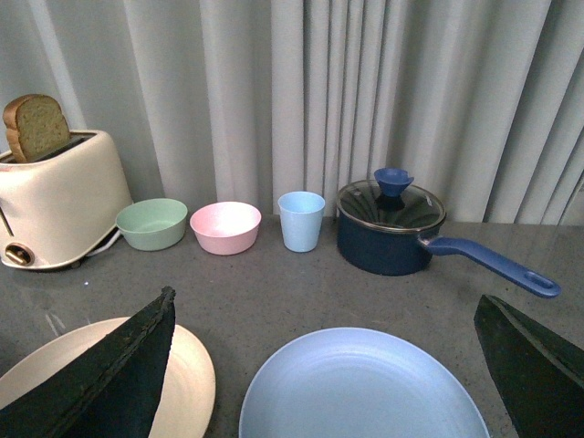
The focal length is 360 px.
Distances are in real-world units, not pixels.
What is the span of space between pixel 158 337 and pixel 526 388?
8.6 centimetres

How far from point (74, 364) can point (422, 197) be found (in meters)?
0.575

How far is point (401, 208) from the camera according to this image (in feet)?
1.814

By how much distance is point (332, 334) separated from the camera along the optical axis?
1.358ft

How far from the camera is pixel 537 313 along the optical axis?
482 millimetres

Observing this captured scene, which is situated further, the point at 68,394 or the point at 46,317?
the point at 46,317

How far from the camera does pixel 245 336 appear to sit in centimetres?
44.4

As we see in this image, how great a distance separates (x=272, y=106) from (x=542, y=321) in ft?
1.644

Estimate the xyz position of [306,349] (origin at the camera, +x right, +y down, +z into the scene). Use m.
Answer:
(0.015, 0.139, 0.402)

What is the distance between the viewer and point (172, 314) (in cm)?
9.9

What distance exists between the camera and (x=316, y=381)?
382 mm

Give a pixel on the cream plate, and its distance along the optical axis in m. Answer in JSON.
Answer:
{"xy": [186, 374], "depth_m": 0.375}

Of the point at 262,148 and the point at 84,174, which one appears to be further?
the point at 262,148

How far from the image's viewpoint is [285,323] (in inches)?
18.22

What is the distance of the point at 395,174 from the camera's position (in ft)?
1.818

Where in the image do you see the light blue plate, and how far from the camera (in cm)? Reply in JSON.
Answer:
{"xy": [365, 388], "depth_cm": 37.8}

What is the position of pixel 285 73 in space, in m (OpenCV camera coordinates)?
(-0.011, -0.232, 0.561)

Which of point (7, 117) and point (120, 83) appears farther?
point (120, 83)

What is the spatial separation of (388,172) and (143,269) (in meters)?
0.403
